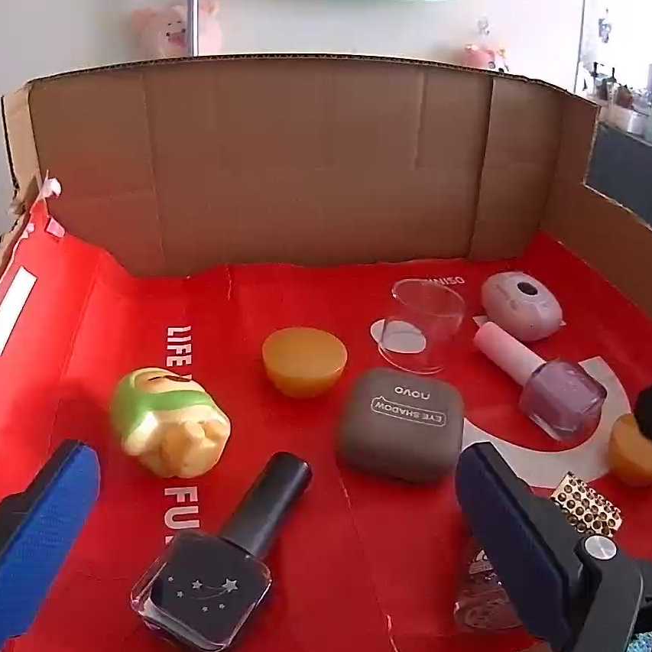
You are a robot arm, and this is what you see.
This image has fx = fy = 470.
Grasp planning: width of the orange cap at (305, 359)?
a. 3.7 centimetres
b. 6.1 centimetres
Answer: a.
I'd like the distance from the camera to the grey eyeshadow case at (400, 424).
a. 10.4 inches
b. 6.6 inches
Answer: b.
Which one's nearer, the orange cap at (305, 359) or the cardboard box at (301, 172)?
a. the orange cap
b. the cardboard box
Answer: a.
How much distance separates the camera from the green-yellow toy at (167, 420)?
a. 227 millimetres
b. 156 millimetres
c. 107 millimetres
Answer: b.
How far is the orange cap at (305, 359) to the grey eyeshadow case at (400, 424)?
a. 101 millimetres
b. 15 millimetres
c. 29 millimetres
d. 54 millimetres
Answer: d.
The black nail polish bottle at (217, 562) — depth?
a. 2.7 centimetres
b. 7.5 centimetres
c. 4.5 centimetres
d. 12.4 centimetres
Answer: d.
